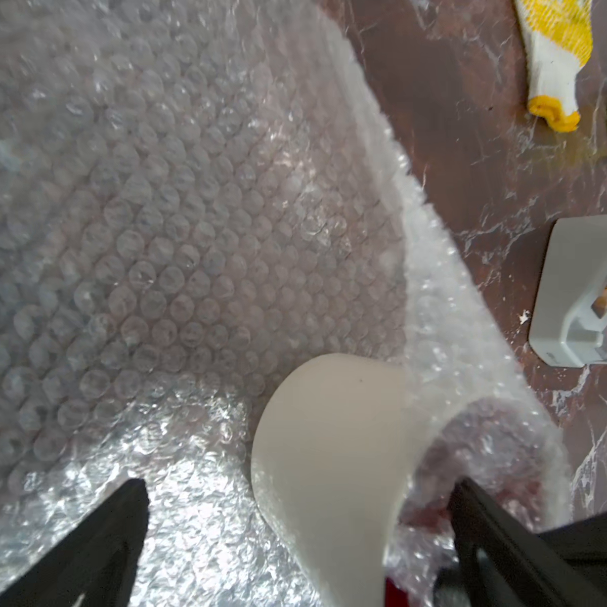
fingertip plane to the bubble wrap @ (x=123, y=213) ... 0.063 metres
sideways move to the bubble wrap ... 0.064 metres to the left
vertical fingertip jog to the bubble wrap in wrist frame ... 0.059 metres up
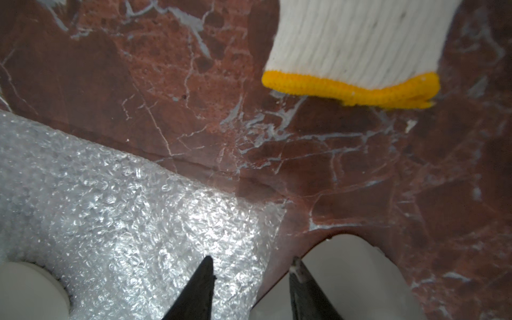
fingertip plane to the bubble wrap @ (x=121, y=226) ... 0.045 metres
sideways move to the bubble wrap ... 0.105 metres to the left
